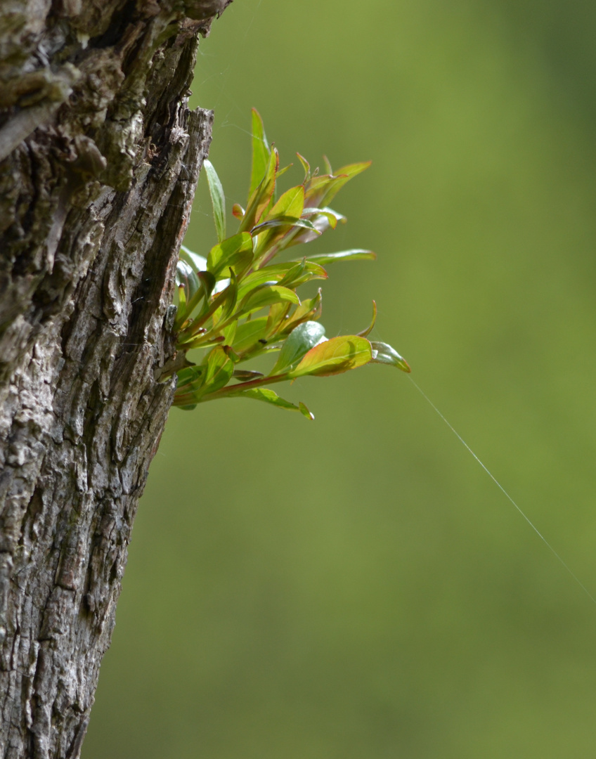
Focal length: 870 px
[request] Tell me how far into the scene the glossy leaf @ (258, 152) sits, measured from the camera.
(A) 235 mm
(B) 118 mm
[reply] (A) 235 mm
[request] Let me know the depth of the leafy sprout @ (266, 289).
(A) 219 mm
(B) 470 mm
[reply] (A) 219 mm
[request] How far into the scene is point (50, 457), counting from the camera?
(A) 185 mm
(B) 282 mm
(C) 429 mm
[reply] (A) 185 mm
